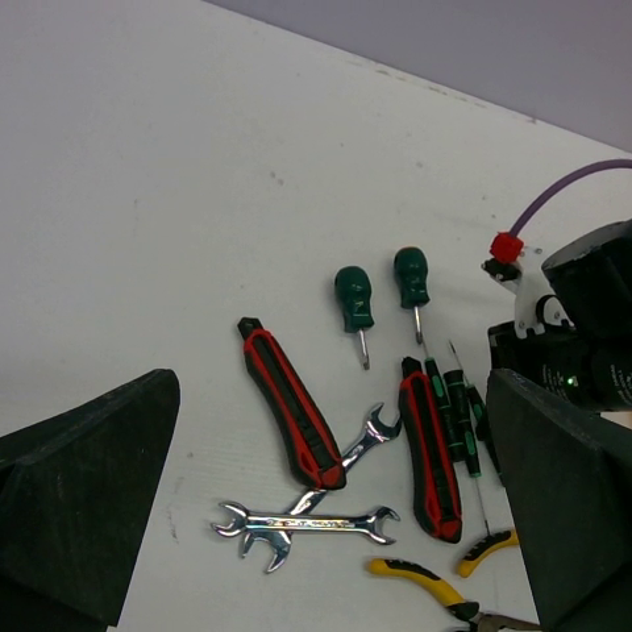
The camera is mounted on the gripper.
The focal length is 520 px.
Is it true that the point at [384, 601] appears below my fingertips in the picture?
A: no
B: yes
B
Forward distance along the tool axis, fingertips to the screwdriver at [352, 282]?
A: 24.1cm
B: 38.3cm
A
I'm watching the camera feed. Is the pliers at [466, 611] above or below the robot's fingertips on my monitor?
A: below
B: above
A
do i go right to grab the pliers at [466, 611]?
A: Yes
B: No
A
